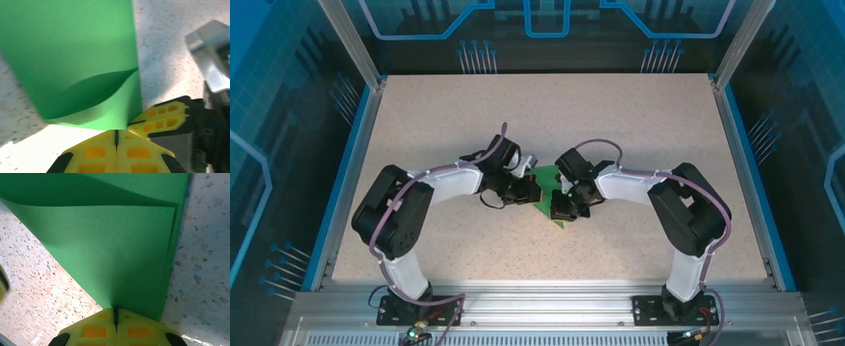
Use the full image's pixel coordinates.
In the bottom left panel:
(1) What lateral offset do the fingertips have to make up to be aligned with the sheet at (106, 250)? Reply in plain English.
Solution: My estimate is 0.2 inches to the left.
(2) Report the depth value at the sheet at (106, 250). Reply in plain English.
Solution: About 3.0 inches.
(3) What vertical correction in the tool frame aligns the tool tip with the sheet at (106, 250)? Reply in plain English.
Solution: Move 1.7 inches up.
